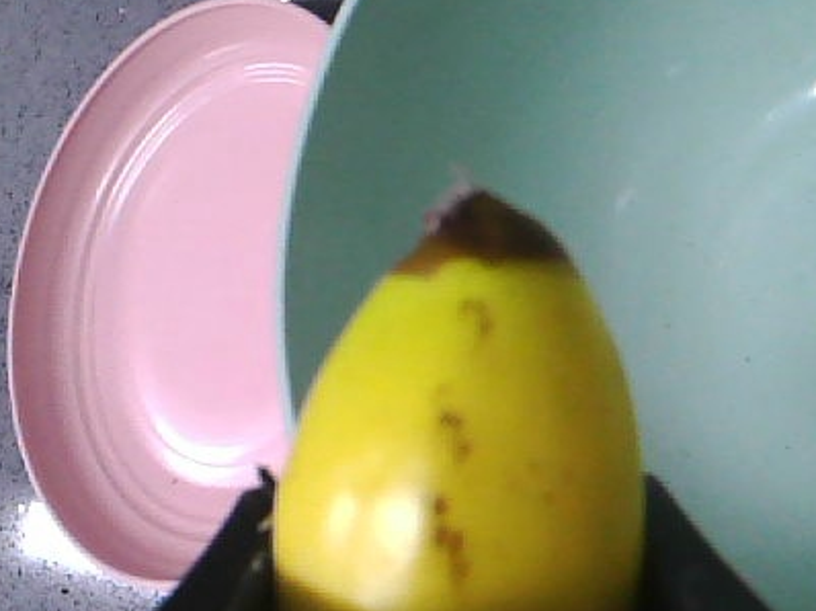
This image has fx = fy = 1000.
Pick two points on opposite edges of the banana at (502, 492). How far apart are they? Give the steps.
Physical size ≈ 3.5 cm
Edge pixels: (277, 492), (642, 492)
Size in the image = 642 - 277 = 365 px
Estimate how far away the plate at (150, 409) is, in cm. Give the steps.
Physical size ≈ 20.0 cm
Edge pixels: (128, 575), (185, 8)
Size in the image = sqrt((185 - 128)^2 + (575 - 8)^2) = 570 px
Depth = focal length * physical size / size in the image = 1000 * 20.0 / 570 = 35.1 cm
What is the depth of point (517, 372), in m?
0.090
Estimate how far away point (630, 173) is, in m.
0.248
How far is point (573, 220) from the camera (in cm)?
24.7
